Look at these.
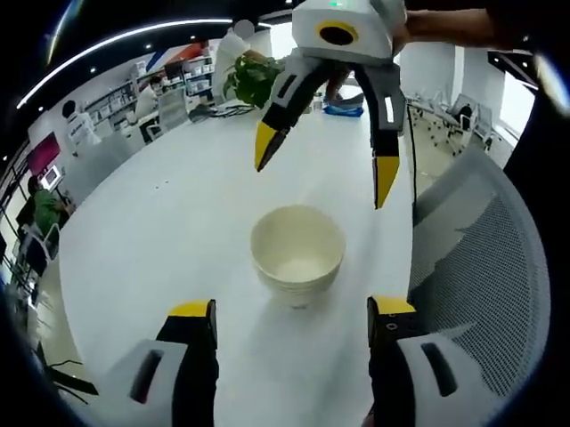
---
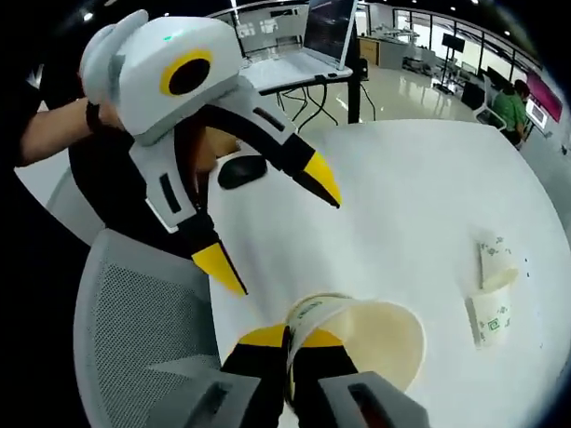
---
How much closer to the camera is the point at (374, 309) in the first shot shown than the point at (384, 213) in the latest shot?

198mm

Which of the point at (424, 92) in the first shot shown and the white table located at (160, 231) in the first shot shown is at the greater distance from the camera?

the point at (424, 92) in the first shot shown

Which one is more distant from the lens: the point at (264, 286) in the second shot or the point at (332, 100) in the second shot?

the point at (332, 100) in the second shot

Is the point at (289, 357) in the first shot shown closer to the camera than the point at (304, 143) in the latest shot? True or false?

false

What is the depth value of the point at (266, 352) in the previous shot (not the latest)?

177mm

